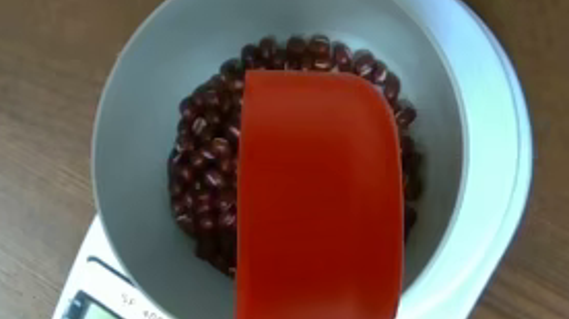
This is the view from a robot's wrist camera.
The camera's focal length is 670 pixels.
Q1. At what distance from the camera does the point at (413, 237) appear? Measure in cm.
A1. 21.8 cm

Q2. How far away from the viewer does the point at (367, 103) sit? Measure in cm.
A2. 10.7 cm

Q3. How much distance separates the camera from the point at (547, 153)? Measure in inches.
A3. 10.3 in

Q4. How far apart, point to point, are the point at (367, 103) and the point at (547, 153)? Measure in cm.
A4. 17.8 cm

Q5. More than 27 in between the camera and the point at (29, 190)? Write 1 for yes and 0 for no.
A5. 0

